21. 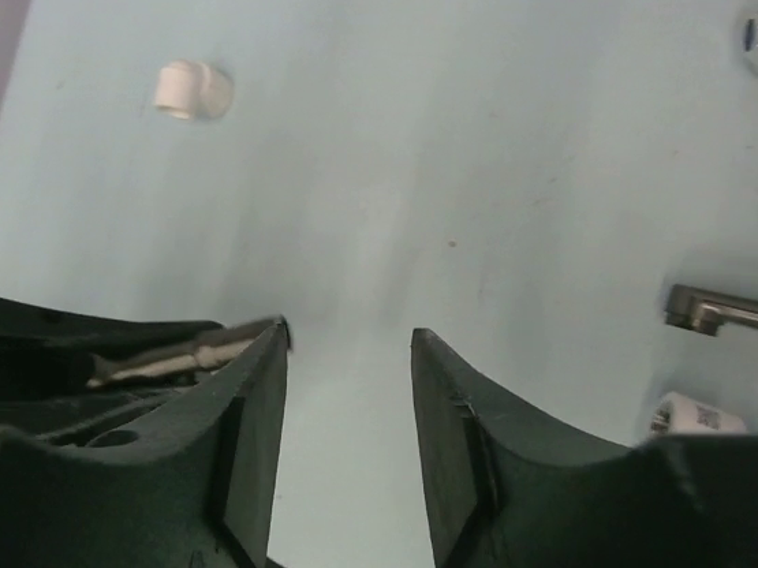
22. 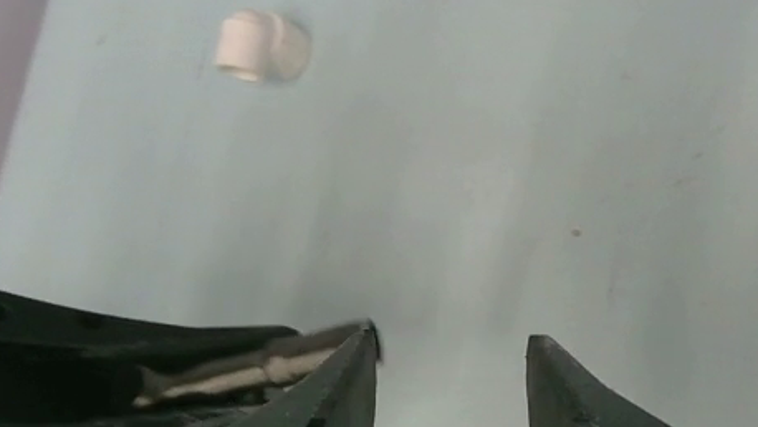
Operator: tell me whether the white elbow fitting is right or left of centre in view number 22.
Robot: left
